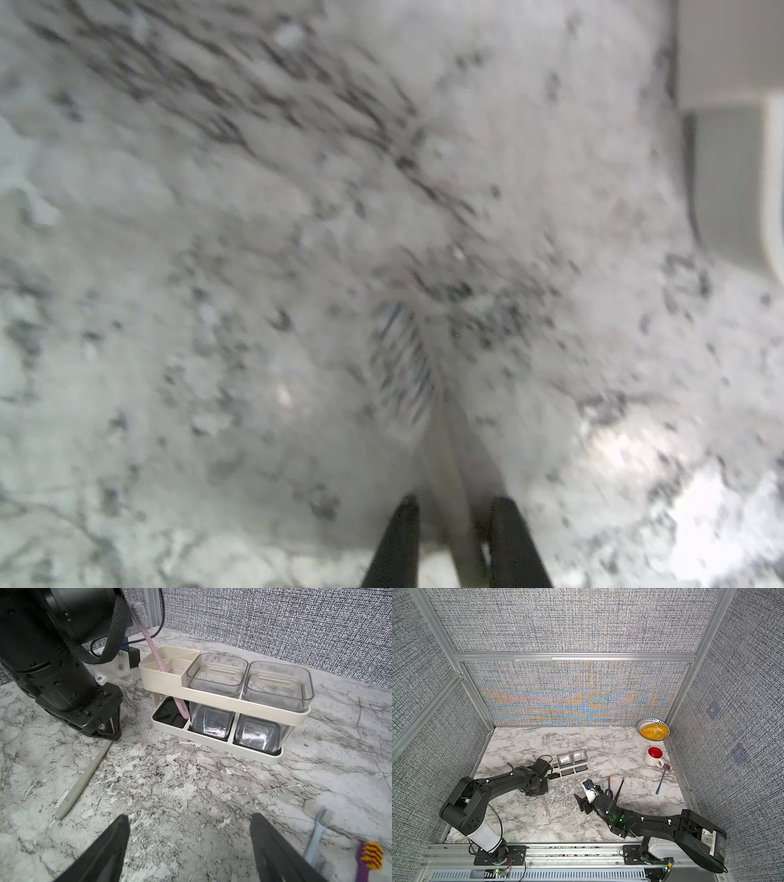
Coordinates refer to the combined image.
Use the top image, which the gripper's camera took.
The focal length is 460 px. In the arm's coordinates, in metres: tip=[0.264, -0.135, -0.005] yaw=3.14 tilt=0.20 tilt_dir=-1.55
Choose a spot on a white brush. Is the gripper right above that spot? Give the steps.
White brush: pixel (433, 432)
Spot straight below the gripper: (445, 521)
Gap right in the picture ≈ -0.002 m
Gap up in the picture ≈ 0.027 m
Picture right, in the arm's axes = (cos(yaw), sin(yaw)) = (cos(3.14), sin(3.14)) = (-1.000, 0.002)
Picture up, in the arm's axes = (-sin(yaw), cos(yaw)) = (-0.002, -1.000)
Move = gap right × picture right + gap up × picture up = -0.002 × (-1.000, 0.002) + 0.027 × (-0.002, -1.000) = (0.002, -0.027) m
Target = tip + move = (0.264, -0.135) + (0.002, -0.027) = (0.266, -0.162) m
Length of the move = √(0.002² + (-0.027)²) = 0.027 m
Lined up (within 0.02 m)? 0.027 ≥ 0.02, so no
